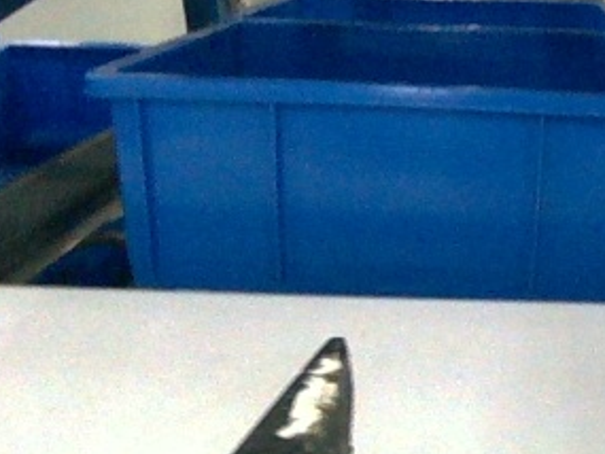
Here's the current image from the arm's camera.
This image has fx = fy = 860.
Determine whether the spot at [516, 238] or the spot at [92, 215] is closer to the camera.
the spot at [516, 238]

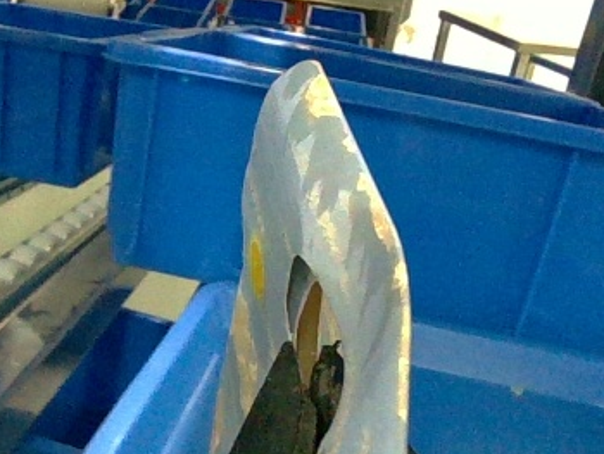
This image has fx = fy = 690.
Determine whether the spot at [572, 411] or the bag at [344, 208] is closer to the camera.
the bag at [344, 208]

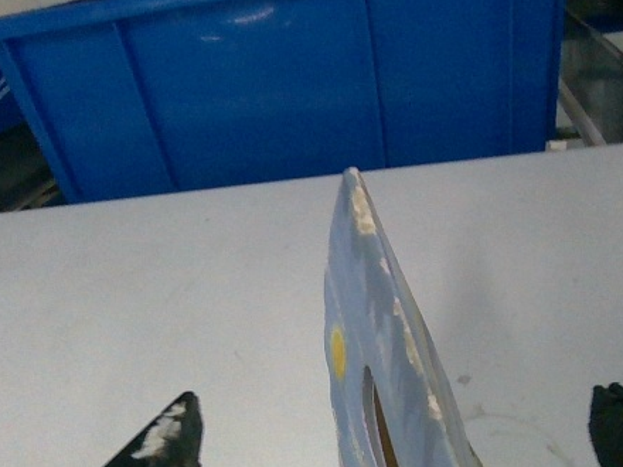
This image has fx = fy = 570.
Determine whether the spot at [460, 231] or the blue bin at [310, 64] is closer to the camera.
the spot at [460, 231]

